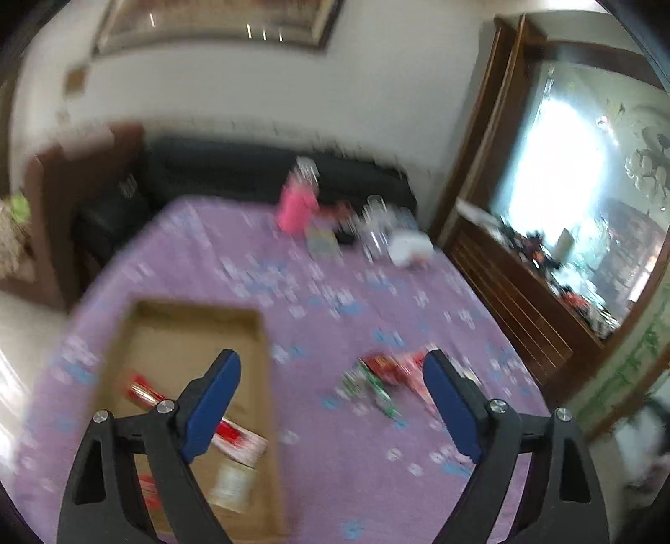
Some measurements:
1. Which is closer to the camera if you compare the red-and-white packet @ [234, 434] and the point at [203, 422]?
the point at [203, 422]
2. Locate the purple tablecloth with one point.
[335, 283]
3. Locate a pink bottle with one point.
[294, 205]
